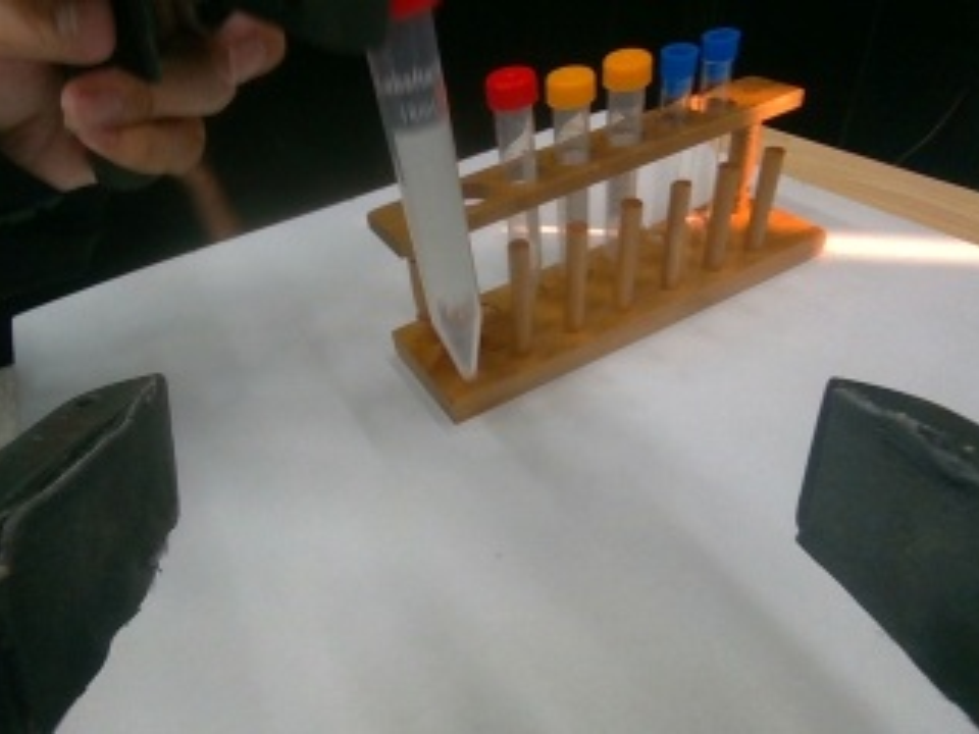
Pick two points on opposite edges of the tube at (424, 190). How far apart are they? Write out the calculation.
Actual span ≈ 1.5 cm
Opposite edges: (402, 194), (459, 185)
Span in the image = √((459 - 402)² + (194 - 185)²) = 58 px
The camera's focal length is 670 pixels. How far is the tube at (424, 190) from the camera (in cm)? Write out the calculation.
Depth = focal length · actual span / span in the image = 670 · 1.5 / 58 = 17.3 cm
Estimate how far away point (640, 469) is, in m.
0.275
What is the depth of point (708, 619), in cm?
22.3
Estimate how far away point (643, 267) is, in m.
0.357
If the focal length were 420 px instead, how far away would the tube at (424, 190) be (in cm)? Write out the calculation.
Depth = focal length · actual span / span in the image = 420 · 1.5 / 58 = 10.9 cm
